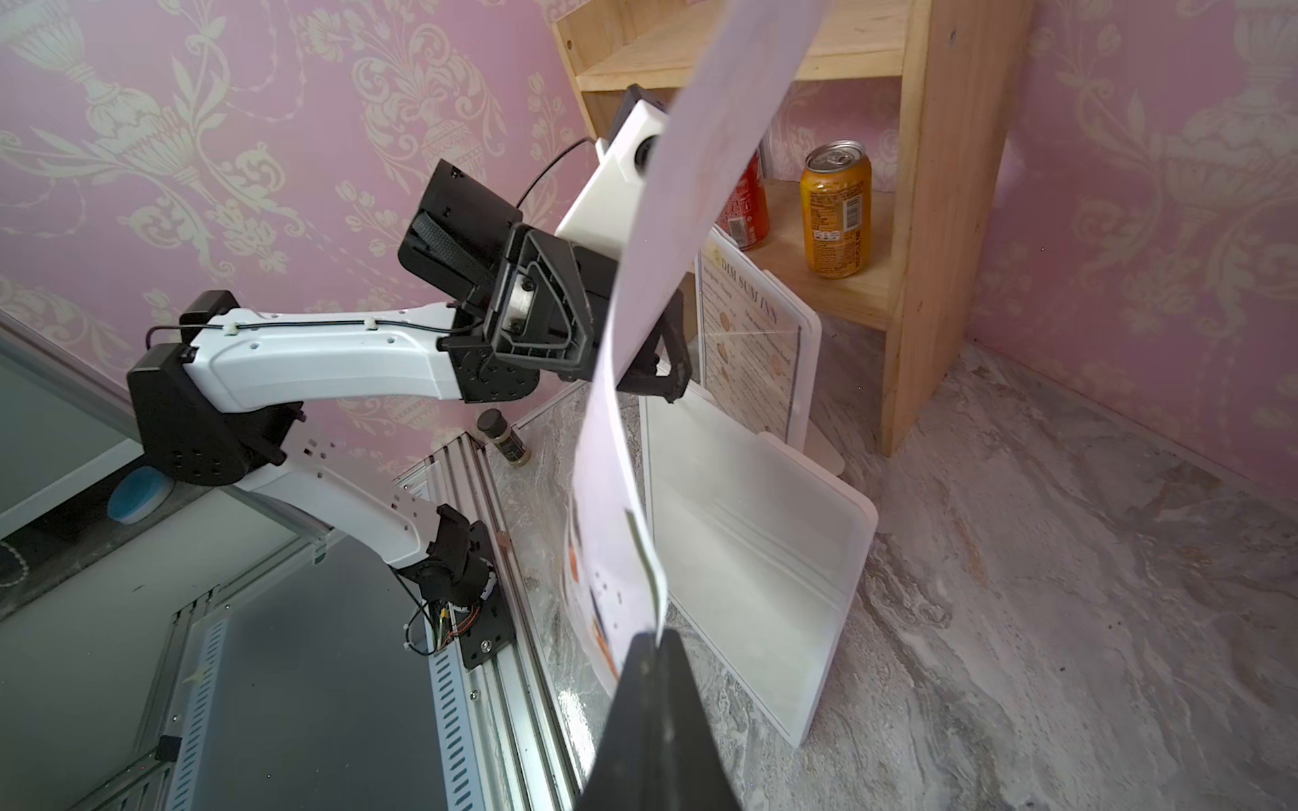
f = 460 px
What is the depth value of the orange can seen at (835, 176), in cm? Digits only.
42.1
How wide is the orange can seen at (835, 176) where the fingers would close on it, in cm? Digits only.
6.3
